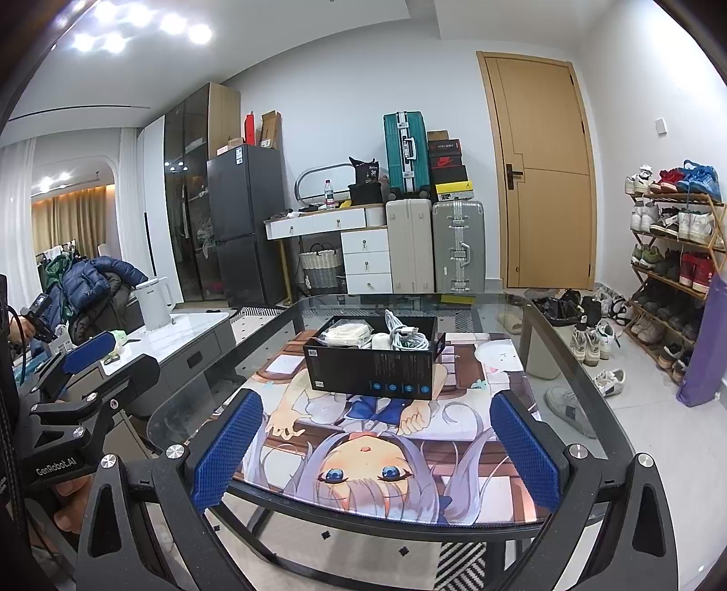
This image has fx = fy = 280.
<question>In terms of distance from the camera, does pixel (482, 475) exceed pixel (281, 182)? Return a boolean.</question>
<answer>false</answer>
<question>Which one's further back, pixel (215, 280) or pixel (427, 397)?</question>
<answer>pixel (215, 280)</answer>
<question>Pick the farther one: pixel (186, 174) or pixel (601, 221).</question>
<answer>pixel (186, 174)</answer>
<question>Could you estimate how far pixel (457, 220) is from the camera (meters)?</question>
<answer>1.68 m</answer>
<question>What's the spatial distance between pixel (186, 174) and pixel (482, 475) (meters)?</question>
<answer>3.22 m</answer>
